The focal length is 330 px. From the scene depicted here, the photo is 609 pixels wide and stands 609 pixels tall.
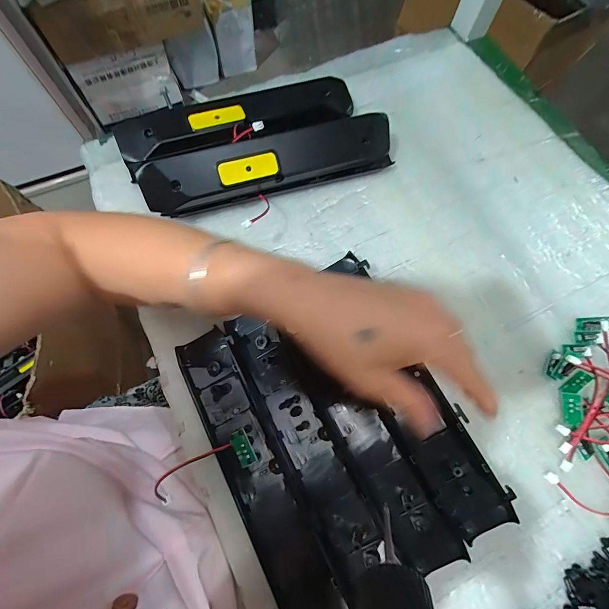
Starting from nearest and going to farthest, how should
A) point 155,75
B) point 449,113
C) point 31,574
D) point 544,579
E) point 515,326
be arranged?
point 31,574
point 544,579
point 515,326
point 449,113
point 155,75

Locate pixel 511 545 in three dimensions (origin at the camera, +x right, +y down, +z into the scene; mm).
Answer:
(179, 209, 288)

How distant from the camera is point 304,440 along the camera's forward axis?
0.31 metres

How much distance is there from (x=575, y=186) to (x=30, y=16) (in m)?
1.34

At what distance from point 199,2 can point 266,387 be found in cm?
160.3

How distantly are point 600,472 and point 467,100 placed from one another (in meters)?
0.46

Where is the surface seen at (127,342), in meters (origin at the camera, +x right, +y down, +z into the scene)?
(-0.530, 0.113, 1.000)

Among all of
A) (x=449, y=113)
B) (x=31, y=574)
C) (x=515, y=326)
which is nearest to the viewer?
(x=31, y=574)

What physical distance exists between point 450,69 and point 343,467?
54.1cm

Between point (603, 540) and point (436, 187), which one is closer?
point (603, 540)

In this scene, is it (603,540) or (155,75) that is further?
(155,75)

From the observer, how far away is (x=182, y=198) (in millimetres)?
338

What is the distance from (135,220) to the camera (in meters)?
0.24

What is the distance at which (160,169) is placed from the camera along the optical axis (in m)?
0.33

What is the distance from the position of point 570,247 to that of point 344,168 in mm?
277

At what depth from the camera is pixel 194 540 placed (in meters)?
0.27

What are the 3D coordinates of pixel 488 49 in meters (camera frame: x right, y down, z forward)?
(0.269, -0.372, 0.487)

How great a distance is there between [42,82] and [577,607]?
4.983ft

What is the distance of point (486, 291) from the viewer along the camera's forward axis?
0.37 meters

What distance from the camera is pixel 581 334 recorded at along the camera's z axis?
0.35 meters

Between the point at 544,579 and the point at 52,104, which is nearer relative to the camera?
the point at 544,579

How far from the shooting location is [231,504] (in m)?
0.29

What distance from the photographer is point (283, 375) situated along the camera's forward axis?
325 millimetres
